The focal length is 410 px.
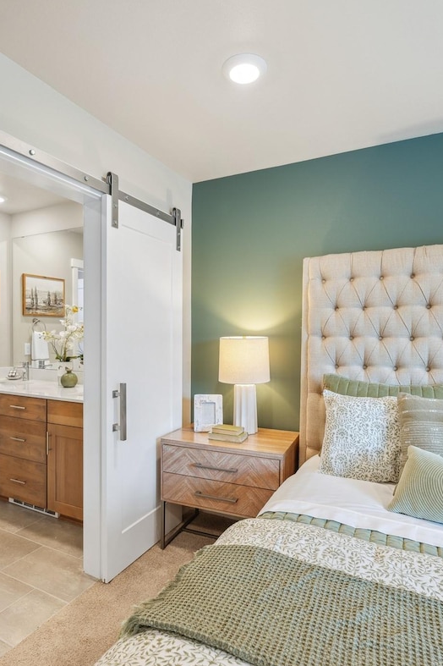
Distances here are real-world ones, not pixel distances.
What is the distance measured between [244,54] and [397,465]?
1.92 meters

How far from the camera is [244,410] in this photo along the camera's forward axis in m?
2.67

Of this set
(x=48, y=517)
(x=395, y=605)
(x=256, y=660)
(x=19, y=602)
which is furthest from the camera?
(x=48, y=517)

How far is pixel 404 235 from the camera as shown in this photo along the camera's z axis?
8.14 ft

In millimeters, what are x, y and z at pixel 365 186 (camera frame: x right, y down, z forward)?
(889, -906, 2573)

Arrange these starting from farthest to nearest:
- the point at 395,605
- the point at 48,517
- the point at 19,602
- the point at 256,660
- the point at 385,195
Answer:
the point at 48,517 → the point at 385,195 → the point at 19,602 → the point at 395,605 → the point at 256,660

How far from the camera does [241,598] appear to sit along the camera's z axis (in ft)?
3.34

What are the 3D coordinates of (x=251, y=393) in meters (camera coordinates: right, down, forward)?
(0.19, 0.40, 2.68)

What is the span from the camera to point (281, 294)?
9.30ft

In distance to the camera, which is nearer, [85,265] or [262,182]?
[85,265]

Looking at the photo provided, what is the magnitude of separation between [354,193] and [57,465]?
8.96 ft

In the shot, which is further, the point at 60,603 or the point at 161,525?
the point at 161,525

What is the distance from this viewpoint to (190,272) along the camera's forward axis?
10.3ft

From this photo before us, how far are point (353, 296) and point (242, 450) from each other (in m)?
1.12

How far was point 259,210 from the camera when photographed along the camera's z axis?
114 inches

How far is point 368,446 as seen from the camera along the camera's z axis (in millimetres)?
1976

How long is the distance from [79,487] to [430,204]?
286cm

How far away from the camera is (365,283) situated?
94.9 inches

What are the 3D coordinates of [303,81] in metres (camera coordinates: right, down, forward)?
(0.37, -1.15, 1.90)

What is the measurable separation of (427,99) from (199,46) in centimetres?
118

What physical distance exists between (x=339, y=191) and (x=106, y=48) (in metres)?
1.60

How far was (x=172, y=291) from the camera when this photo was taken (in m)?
2.83
